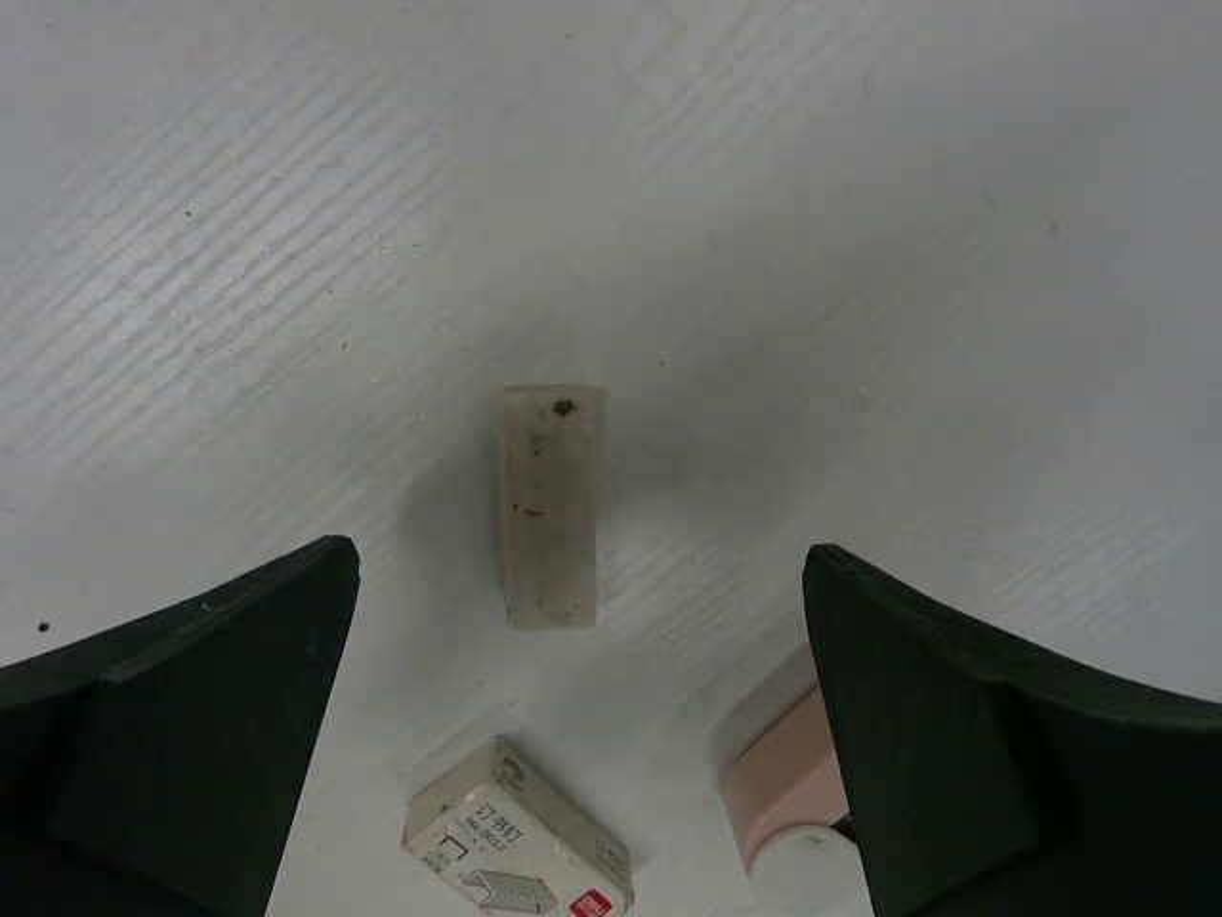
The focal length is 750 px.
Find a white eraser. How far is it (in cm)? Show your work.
Pixel: (548, 421)
Edge pixels: (551, 386), (551, 627)
Size in pixels = 627 - 386 = 241 px
Physical size ~ 5.4 cm
Distance = focal length * physical size / size in pixels = 750 * 5.4 / 241 = 16.8 cm
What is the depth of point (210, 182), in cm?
14.5
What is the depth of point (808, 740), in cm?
17.6
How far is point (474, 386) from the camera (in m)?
0.16
